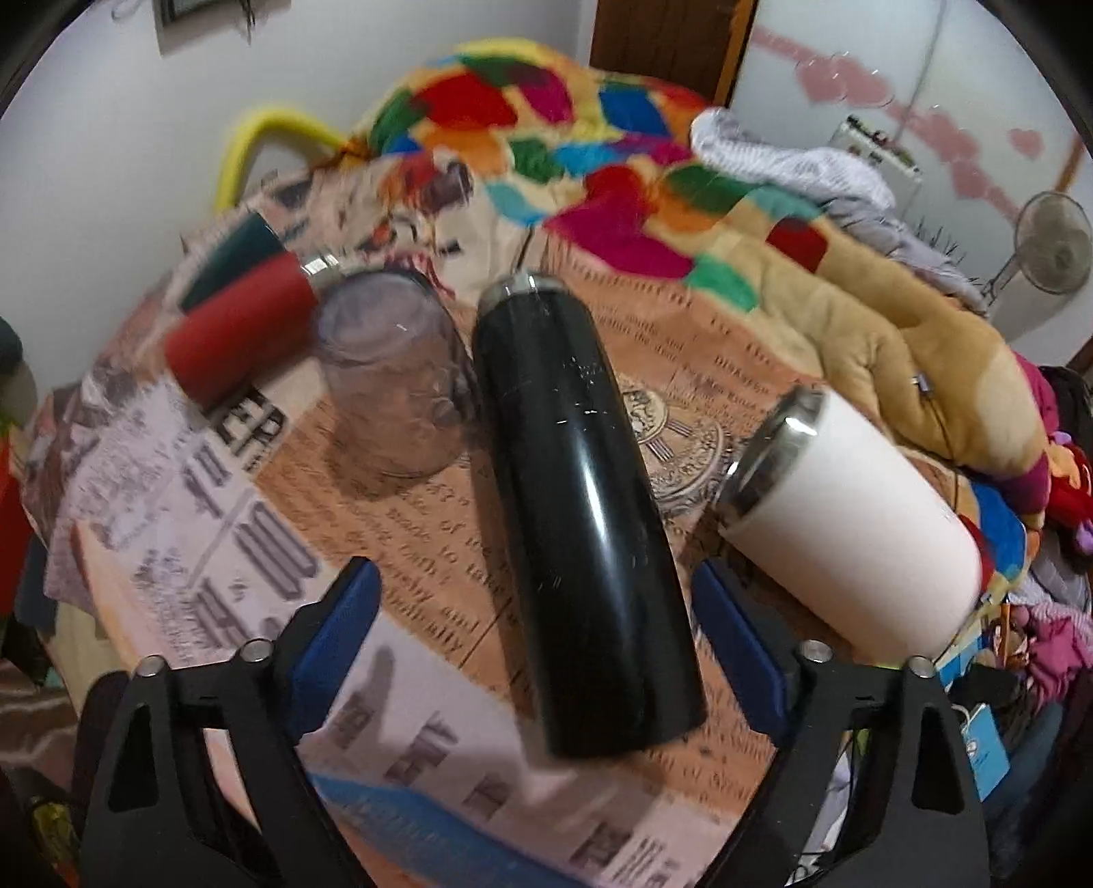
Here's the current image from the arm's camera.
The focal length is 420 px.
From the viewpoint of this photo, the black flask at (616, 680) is 12 centimetres away.
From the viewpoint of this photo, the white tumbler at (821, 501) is 13 centimetres away.
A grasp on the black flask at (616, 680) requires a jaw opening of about 5 centimetres.
